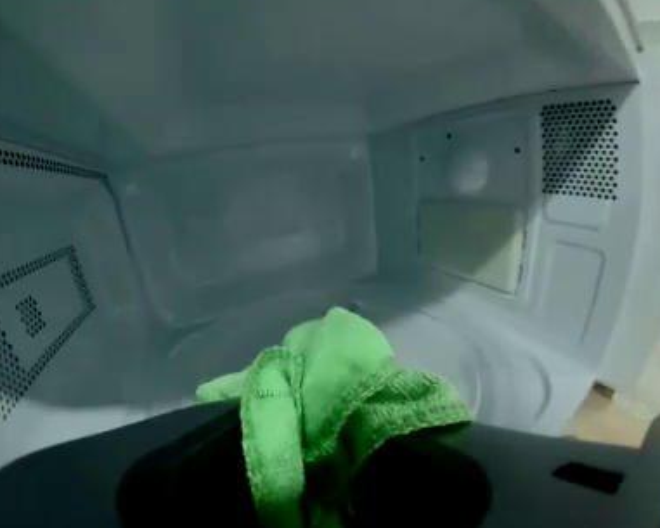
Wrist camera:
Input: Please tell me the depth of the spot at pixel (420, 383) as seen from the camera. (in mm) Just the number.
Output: 87
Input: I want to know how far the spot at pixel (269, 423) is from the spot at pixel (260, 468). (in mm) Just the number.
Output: 18
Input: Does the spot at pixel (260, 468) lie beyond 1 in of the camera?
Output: yes
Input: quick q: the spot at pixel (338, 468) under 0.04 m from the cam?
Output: no
